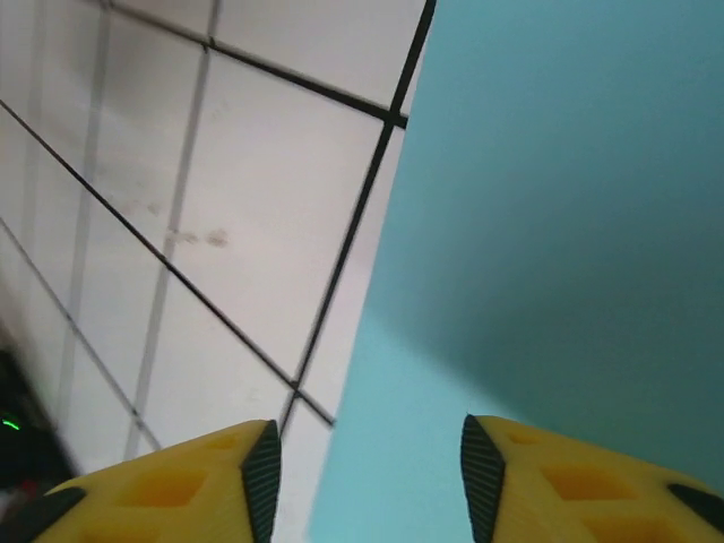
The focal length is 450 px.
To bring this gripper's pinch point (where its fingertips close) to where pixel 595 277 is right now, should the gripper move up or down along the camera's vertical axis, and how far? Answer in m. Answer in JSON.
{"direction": "up", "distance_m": 0.034}

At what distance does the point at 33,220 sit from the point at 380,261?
1.069 feet

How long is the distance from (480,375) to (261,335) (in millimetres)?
90

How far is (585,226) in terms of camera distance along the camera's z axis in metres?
0.099

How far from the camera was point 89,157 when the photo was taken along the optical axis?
10.27 inches

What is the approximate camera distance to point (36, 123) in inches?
12.32

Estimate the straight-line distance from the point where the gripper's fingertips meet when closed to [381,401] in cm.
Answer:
4.7

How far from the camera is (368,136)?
0.134m

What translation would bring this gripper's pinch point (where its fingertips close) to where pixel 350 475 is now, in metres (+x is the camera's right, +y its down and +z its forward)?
(-0.006, 0.033, 0.058)

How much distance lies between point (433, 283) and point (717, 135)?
0.069 meters

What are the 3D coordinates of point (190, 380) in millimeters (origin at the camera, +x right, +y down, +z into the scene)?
(-81, 50, 212)

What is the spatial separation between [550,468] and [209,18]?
194 mm

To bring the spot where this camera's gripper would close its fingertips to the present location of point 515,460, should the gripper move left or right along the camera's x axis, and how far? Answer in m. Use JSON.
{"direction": "right", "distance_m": 0.022}

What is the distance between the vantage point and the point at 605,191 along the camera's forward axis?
96 mm

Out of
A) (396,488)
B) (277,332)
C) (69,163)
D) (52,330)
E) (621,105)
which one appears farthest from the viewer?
(52,330)

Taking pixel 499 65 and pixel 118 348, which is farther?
pixel 118 348

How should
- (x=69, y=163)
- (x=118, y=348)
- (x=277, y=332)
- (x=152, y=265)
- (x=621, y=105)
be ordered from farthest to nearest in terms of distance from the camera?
(x=69, y=163) → (x=118, y=348) → (x=152, y=265) → (x=277, y=332) → (x=621, y=105)

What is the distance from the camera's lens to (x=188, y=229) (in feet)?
0.660

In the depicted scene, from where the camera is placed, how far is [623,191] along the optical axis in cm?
9.4

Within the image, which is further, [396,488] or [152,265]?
[152,265]

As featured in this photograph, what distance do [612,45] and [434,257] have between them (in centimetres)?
6.2

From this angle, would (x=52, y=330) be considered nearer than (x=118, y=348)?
No

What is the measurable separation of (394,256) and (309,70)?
6.9 centimetres

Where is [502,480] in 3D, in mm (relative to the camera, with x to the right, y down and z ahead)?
(24, 34, 75)

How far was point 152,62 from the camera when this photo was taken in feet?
0.682

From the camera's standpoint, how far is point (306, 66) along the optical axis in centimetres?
14.7

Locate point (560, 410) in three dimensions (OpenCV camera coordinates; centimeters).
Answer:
(4.8, 3.2, 10.6)
